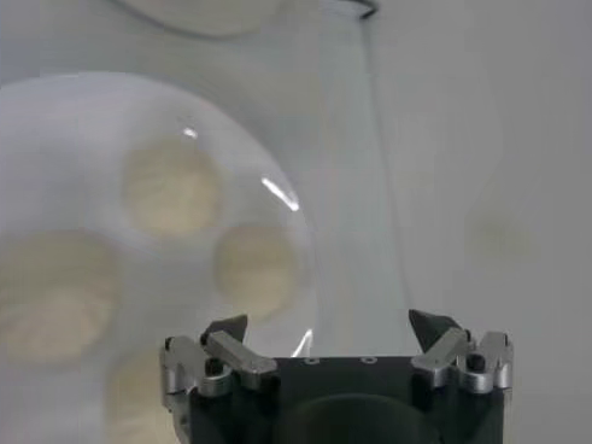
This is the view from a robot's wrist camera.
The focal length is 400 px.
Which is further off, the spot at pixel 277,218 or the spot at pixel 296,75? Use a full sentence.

Depth comparison of the spot at pixel 277,218 and the spot at pixel 296,75: the farther is the spot at pixel 296,75.

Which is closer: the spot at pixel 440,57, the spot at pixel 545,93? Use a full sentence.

Of the spot at pixel 440,57 and the spot at pixel 545,93, the one in front from the camera's view is the spot at pixel 545,93.

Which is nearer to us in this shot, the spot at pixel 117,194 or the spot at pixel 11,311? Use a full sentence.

In the depth comparison of the spot at pixel 117,194 and the spot at pixel 11,311, the closer one is the spot at pixel 11,311.

